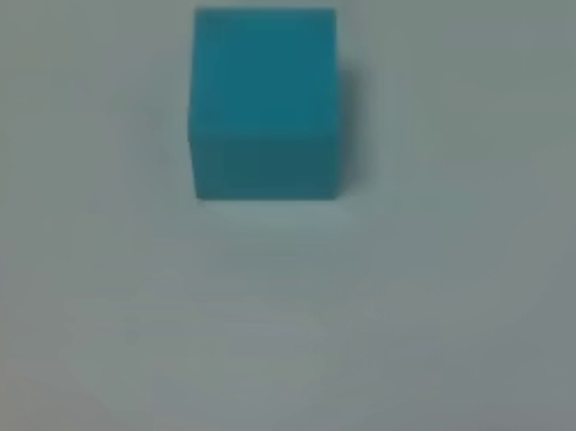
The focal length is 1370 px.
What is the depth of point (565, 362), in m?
0.378
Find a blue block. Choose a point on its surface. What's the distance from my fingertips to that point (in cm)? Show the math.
Where the fingertips would meet: at (329, 378), depth: about 12.0 cm
Blue block: at (263, 66), depth: about 38.1 cm
Ahead = object depth - fingertip depth = 38.1 - 12.0 = 26.1 cm
Right of the fingertips: about -1.3 cm
Down from the fingertips: about -2.1 cm
Total distance = sqrt(ahead^2 + right^2 + down^2) = sqrt(26.1^2 + (-1.3)^2 + (-2.1)^2) = 26.2 cm
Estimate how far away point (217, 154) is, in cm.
38.1
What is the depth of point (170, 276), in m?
0.391
